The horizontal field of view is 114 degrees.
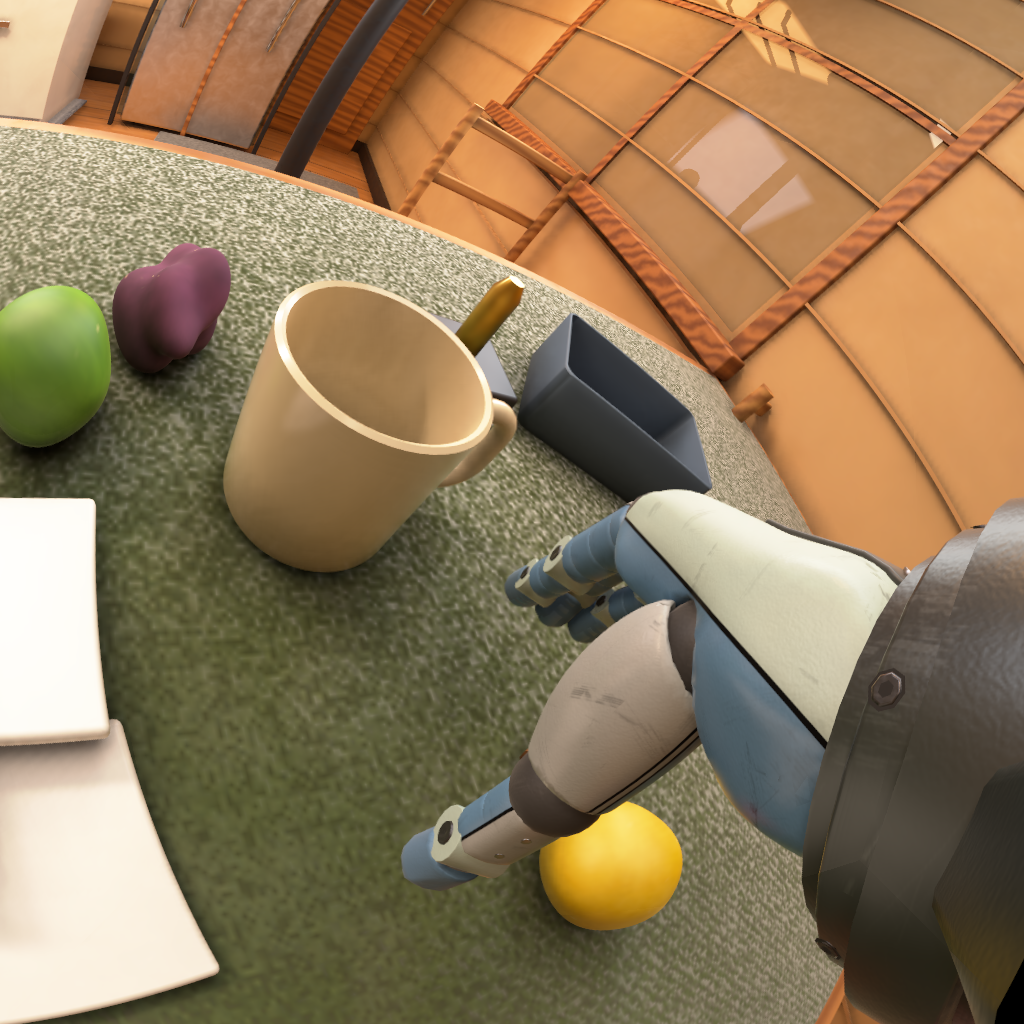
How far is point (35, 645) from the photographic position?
0.106 m

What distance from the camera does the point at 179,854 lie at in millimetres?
116

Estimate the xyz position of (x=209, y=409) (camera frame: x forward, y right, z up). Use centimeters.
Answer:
(21.8, -14.8, 5.0)

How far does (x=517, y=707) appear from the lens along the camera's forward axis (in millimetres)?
238

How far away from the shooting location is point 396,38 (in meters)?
1.987

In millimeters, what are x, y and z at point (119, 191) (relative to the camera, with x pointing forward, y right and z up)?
(245, -285, 233)

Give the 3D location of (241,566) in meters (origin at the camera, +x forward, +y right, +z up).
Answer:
(0.191, -0.111, -0.022)

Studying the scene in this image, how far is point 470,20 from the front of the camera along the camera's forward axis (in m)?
1.915

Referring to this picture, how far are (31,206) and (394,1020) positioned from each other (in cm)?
47.5

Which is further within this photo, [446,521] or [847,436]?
[847,436]

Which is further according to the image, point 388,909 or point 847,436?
point 847,436

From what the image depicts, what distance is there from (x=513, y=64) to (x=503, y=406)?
229.4 cm

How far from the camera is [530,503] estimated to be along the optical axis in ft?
1.100

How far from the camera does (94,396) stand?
14.7 cm

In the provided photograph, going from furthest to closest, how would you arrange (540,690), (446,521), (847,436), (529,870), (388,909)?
(847,436) > (446,521) > (540,690) > (529,870) > (388,909)

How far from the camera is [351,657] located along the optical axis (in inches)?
7.90

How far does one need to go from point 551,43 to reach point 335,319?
2162 millimetres

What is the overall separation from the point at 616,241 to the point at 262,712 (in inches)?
49.92

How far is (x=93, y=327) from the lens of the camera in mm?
139

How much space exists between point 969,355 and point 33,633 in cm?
111.3

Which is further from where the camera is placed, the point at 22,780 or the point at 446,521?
the point at 446,521

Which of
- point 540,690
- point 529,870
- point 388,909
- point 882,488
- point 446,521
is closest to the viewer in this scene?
point 388,909

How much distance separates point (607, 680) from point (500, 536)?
226mm
